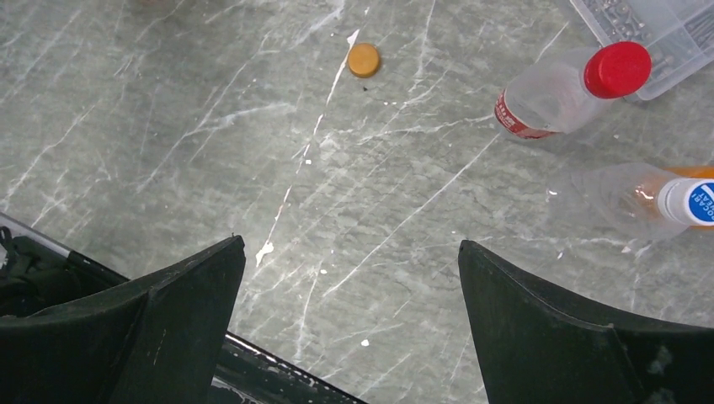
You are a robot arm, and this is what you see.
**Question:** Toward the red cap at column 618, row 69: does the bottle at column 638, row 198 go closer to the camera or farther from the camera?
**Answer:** Closer

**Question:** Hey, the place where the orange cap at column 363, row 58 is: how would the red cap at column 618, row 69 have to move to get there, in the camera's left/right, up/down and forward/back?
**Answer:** 14.9 centimeters left, 9.6 centimeters up and 23.3 centimeters forward

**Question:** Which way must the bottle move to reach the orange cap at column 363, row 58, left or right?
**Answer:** Left

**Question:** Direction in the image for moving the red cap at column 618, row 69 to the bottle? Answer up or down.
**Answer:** Down

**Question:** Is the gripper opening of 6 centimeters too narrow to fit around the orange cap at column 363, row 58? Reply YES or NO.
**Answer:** NO

